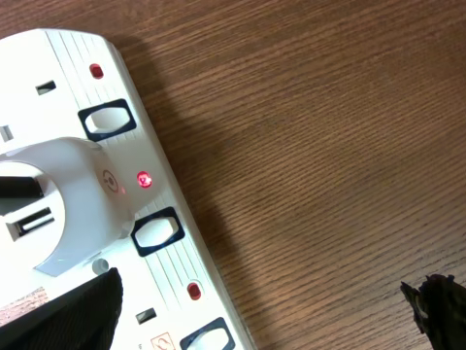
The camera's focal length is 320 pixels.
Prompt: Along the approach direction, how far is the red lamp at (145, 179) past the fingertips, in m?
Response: 0.054 meters

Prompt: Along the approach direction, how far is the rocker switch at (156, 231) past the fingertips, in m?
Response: 0.043 meters

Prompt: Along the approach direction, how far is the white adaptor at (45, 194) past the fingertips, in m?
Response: 0.018 meters

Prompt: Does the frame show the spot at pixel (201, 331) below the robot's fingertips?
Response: yes

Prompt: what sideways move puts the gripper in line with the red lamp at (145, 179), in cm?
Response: 5.8 centimeters left

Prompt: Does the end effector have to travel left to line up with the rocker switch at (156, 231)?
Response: yes

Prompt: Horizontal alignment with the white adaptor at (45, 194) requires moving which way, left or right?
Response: left

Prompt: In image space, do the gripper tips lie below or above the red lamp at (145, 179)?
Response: below

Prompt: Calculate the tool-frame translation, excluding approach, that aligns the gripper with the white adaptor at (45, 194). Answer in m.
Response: 0.075 meters left, 0.022 meters up

